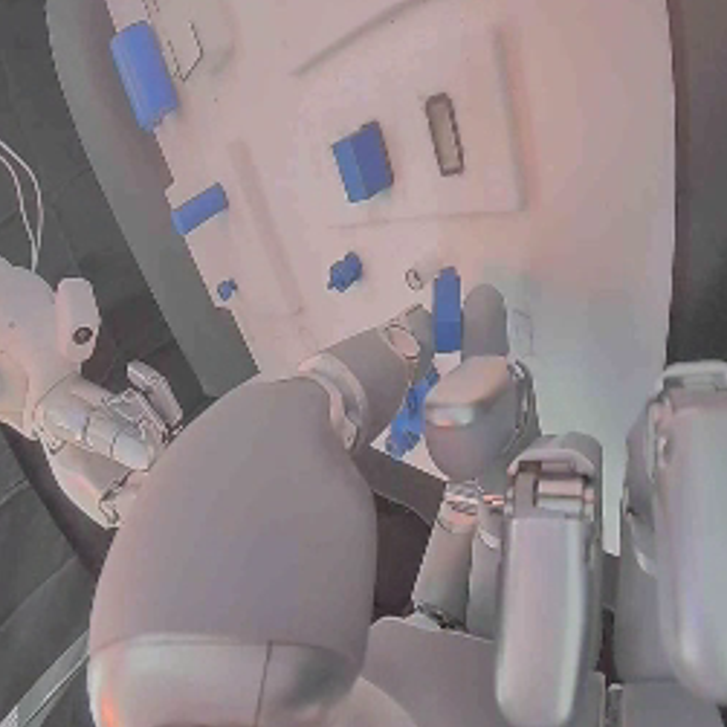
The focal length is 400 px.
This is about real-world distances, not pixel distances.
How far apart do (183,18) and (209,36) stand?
2.1 cm

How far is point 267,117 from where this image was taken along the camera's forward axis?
0.202m

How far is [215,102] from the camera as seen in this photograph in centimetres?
23.1

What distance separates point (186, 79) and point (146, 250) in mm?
448

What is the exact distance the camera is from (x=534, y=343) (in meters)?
0.157

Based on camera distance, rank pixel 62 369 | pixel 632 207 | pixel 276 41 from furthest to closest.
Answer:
pixel 62 369 > pixel 276 41 > pixel 632 207

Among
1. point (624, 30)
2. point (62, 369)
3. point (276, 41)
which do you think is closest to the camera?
point (624, 30)

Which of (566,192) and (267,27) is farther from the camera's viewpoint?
(267,27)

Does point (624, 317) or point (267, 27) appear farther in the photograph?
point (267, 27)

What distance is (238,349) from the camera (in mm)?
449

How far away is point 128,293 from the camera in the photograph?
108.9cm

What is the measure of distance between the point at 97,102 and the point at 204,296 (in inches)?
11.94

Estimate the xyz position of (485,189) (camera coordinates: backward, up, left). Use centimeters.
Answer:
(-13.2, 5.1, -4.3)

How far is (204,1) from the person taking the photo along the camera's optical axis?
17.3 cm

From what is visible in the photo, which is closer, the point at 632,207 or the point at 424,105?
the point at 632,207

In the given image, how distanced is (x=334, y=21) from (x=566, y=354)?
0.146 meters

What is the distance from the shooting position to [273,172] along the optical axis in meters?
0.223

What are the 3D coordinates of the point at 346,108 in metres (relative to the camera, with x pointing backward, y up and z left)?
(-0.159, 0.090, 0.009)

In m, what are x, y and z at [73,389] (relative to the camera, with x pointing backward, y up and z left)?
(-0.284, -0.013, 0.249)

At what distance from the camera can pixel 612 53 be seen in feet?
0.280

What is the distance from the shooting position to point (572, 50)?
0.093 meters

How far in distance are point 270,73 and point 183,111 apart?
12.9 centimetres

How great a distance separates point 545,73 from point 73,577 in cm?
137.1
